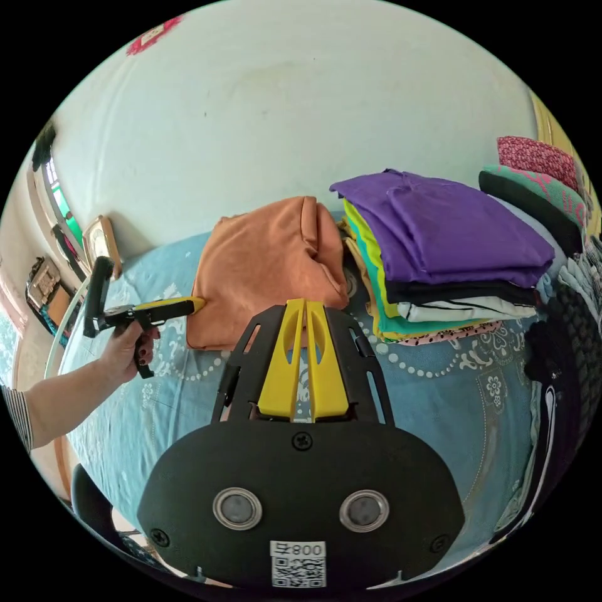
In the real scene, the point at (313, 426) and the point at (320, 459) are separated by 0.01 meters, point to point.
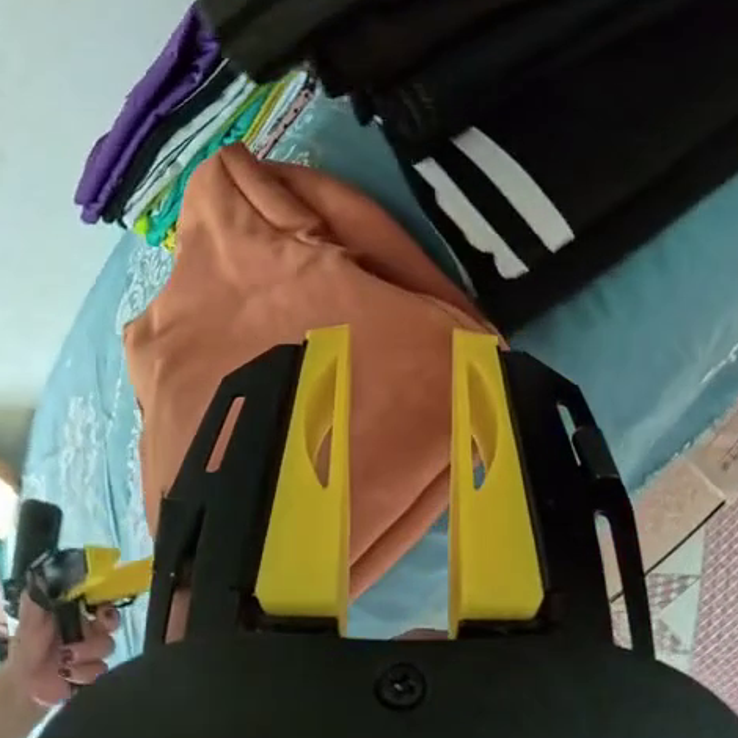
In the real scene, the point at (358, 302) and the point at (520, 192) are separated by 0.10 meters, point to point.
